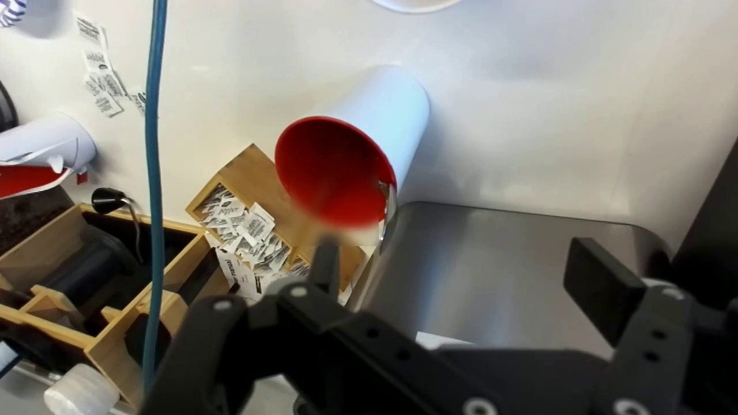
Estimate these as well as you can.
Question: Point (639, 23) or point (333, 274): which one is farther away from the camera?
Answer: point (639, 23)

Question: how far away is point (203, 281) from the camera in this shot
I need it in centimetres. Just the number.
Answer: 55

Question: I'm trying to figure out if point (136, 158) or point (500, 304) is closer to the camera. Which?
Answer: point (500, 304)

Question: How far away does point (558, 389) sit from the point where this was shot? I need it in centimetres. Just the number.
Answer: 8

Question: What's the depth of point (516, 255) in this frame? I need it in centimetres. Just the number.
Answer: 34

